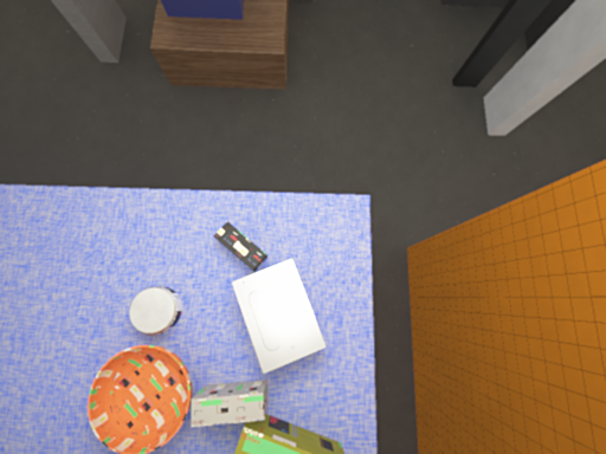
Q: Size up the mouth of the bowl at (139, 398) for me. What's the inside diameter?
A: 0.156 metres
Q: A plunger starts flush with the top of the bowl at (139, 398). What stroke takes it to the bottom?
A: 0.050 metres
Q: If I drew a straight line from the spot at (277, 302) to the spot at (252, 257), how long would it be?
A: 0.103 metres
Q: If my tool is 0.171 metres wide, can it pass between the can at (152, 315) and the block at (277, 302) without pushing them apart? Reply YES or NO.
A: NO
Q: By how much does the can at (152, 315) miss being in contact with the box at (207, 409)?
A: 0.119 metres
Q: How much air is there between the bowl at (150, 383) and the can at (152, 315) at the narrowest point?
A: 0.017 metres
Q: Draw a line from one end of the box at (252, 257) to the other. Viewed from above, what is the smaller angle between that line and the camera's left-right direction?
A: 40 degrees
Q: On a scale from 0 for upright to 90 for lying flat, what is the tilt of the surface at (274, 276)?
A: 90 degrees
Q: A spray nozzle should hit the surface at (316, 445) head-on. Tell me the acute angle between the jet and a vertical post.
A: 90 degrees
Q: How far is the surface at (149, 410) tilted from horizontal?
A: 0 degrees
